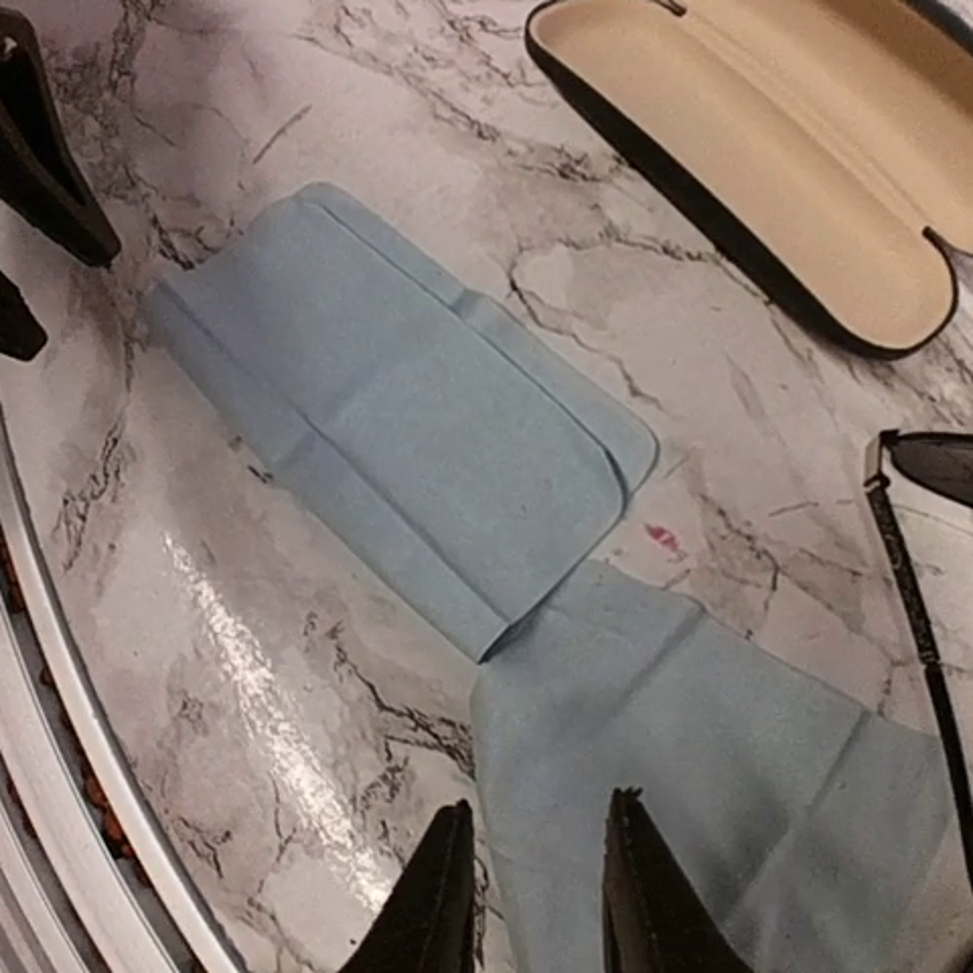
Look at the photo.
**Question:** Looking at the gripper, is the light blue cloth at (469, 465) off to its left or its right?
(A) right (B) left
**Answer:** (B)

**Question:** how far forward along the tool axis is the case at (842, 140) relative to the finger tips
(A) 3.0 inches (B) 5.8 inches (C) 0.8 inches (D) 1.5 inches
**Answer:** (B)

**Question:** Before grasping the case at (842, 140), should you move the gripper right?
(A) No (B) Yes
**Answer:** (B)

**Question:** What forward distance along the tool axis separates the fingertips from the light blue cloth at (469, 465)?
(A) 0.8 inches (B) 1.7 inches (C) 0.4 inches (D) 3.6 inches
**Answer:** (D)

